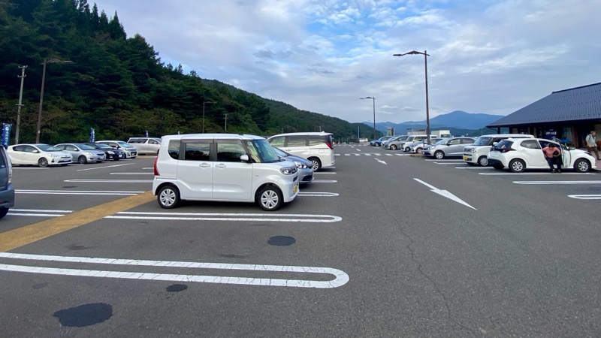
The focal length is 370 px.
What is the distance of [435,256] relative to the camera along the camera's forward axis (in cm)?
521

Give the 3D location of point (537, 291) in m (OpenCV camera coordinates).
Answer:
(2.56, 1.32, 3.99)

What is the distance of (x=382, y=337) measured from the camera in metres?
3.09

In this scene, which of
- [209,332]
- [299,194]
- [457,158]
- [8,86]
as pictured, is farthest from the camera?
[8,86]

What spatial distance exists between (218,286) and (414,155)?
95.6 feet

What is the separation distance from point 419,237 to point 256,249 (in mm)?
2733

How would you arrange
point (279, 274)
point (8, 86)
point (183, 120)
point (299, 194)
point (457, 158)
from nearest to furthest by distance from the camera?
point (279, 274) → point (299, 194) → point (457, 158) → point (8, 86) → point (183, 120)

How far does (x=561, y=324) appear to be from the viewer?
3270 mm

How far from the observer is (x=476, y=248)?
5555 millimetres

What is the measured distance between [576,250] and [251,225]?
5317 millimetres

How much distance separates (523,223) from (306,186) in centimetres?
687

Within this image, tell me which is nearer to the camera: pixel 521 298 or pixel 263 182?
pixel 521 298

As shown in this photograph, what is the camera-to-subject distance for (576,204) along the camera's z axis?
29.9ft

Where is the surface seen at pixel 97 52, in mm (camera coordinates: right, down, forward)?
(-30674, -17634, 55719)

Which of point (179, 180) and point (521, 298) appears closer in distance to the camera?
point (521, 298)

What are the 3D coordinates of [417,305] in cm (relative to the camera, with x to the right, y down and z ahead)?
(117, 136, 368)

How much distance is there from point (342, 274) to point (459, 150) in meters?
23.5

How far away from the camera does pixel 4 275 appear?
4.65 meters

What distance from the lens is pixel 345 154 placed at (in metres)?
34.0

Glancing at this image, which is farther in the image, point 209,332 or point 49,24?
point 49,24

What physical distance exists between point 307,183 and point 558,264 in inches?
354

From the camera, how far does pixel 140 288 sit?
418cm

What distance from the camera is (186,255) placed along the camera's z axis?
5.37 metres
